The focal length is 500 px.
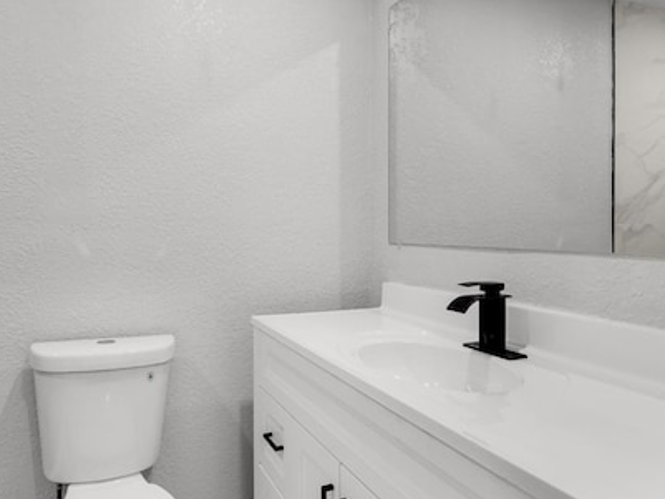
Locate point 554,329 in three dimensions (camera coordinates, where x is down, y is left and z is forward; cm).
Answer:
(17, -49, 120)

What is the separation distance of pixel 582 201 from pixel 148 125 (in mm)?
1255

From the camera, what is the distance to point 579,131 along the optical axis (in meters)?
1.22

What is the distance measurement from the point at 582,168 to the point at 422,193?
0.56m

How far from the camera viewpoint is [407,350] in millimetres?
1415

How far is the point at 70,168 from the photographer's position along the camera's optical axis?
1459 millimetres

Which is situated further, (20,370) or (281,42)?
(281,42)

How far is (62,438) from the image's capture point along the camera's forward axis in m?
1.36

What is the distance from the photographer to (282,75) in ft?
5.78

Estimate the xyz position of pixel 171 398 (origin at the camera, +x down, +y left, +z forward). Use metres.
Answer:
(0.50, 0.55, 1.66)

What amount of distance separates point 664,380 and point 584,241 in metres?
0.33

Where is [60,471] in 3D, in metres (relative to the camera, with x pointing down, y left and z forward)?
(0.63, 0.77, 1.37)

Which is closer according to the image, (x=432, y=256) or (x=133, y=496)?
(x=133, y=496)

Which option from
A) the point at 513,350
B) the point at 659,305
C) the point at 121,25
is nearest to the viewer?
the point at 659,305

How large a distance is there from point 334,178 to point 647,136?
1.01 m

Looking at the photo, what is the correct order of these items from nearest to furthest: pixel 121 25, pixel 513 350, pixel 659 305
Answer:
pixel 659 305, pixel 513 350, pixel 121 25

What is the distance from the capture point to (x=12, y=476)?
1454mm

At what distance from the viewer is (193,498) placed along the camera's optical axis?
1.72 metres

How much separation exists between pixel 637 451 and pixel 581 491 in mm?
184

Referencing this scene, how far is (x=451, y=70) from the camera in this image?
62.1 inches

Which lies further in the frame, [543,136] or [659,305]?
[543,136]

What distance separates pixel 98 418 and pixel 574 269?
1.31 metres

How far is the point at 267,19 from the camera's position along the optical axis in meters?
1.73
